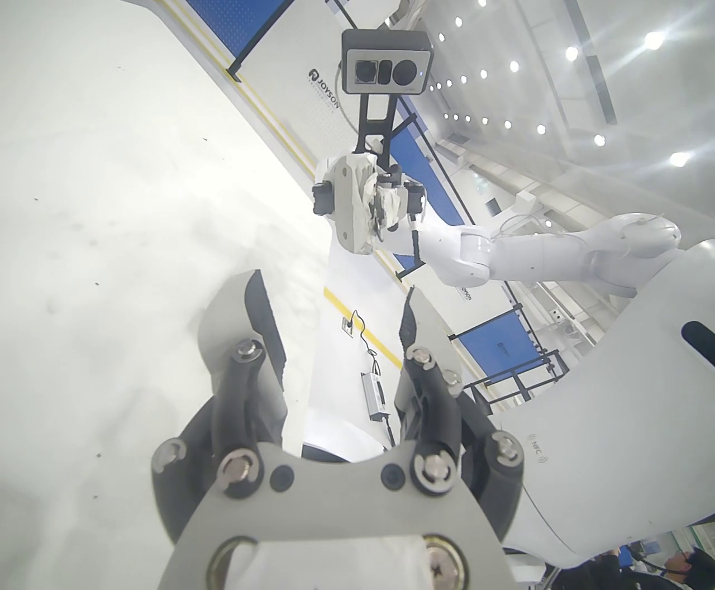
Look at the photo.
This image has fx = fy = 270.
closer one? pixel 624,101 / pixel 503,114
Answer:
pixel 624,101
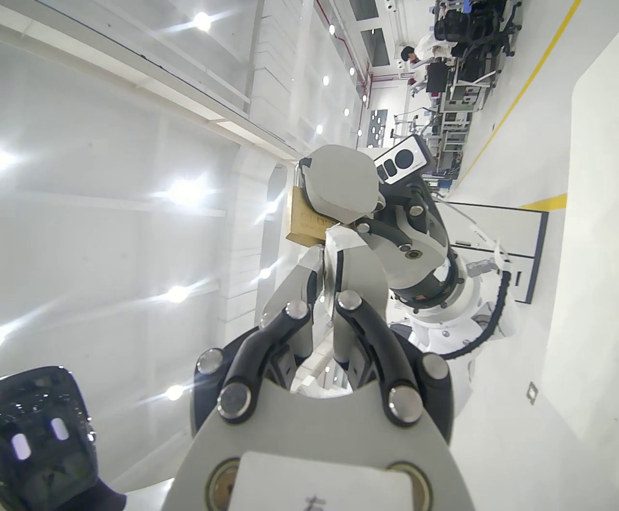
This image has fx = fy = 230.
closer one? pixel 208,59 / pixel 156,72
Answer:
pixel 156,72
